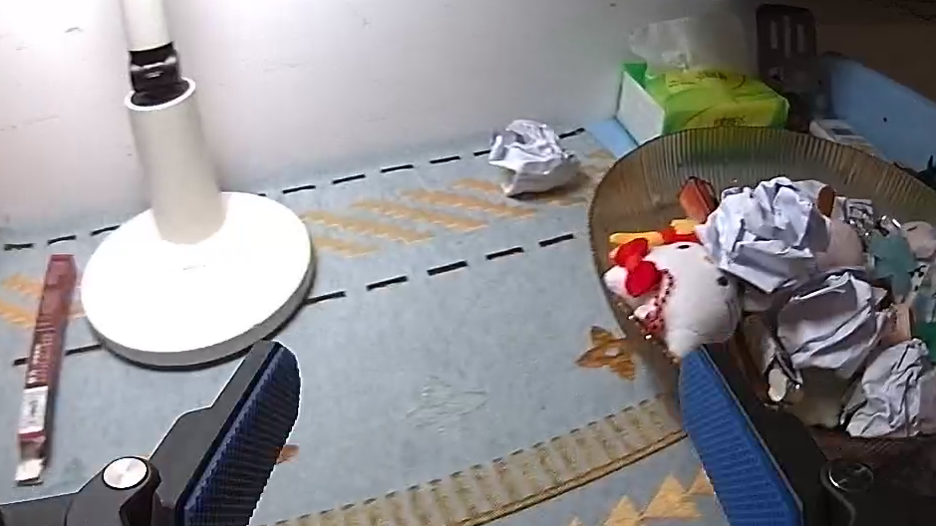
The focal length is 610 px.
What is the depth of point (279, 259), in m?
0.36
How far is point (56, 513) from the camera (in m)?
0.06
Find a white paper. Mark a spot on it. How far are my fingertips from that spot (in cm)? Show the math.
Where the fingertips would meet: pixel (482, 347), depth ≈ 13.1 cm
White paper: pixel (526, 149), depth ≈ 44.4 cm
Forward = object depth − fingertip depth = 44.4 − 13.1 = 31.3 cm
Right of the fingertips ≈ 3.1 cm
Down from the fingertips ≈ -6.2 cm
Total distance = √(forward² + right² + down²) = √(31.3² + 3.1² + (-6.2)²) = 32.1 cm
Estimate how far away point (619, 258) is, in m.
0.27
